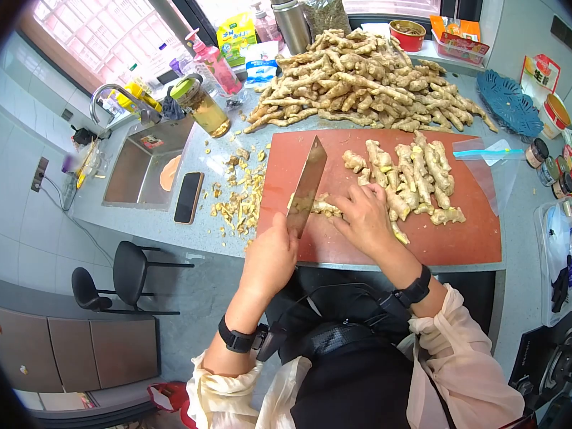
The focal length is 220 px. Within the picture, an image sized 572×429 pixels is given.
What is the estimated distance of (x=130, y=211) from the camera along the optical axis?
672 mm

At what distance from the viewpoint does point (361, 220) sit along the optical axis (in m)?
0.337

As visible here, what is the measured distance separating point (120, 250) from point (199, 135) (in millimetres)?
1302

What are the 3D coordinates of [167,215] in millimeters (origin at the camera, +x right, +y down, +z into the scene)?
(-355, 5, 589)

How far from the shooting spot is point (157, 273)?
1.550m

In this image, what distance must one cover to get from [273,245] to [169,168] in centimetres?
80.4

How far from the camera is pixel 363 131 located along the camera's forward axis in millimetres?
448

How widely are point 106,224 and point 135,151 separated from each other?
418 millimetres

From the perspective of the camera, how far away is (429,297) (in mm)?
289

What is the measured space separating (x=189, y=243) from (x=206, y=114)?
34.9 centimetres

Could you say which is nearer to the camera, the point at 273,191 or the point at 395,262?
the point at 395,262

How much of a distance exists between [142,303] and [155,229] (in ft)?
4.418

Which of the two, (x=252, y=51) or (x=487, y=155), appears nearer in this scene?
(x=487, y=155)

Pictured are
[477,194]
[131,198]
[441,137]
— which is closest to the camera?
[477,194]

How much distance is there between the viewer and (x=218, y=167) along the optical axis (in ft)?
1.856

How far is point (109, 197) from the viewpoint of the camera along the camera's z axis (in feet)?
2.723

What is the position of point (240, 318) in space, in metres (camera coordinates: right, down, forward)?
(-0.062, 0.140, 0.269)

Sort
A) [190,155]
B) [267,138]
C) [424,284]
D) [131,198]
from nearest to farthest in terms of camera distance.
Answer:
[424,284], [267,138], [190,155], [131,198]

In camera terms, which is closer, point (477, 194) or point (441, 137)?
point (477, 194)

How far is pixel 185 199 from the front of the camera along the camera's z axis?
21.94 inches

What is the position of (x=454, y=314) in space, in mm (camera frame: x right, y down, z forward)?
(267, 164, 247)

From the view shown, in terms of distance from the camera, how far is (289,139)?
1.650 feet

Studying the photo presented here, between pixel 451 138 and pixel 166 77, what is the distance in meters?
1.165
